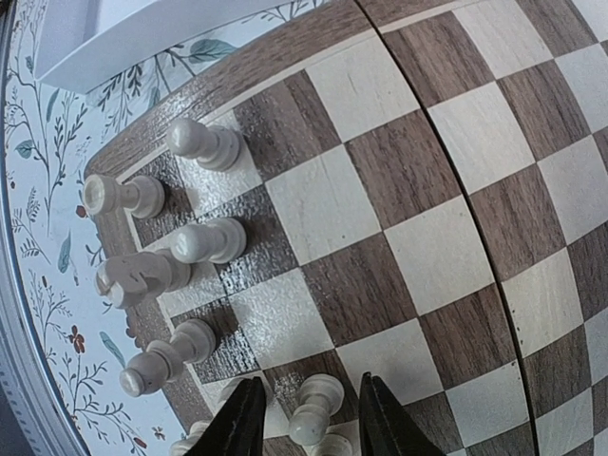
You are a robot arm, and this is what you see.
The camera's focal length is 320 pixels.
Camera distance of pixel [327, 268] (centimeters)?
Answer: Approximately 10.4 centimeters.
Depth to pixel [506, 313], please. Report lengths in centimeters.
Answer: Roughly 9.1 centimeters.
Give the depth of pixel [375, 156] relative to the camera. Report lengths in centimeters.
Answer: I'd estimate 10.0 centimeters.
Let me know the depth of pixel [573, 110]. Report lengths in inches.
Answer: 3.3 inches from the camera.
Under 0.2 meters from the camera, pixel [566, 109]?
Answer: Yes
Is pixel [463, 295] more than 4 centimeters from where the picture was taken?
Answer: Yes
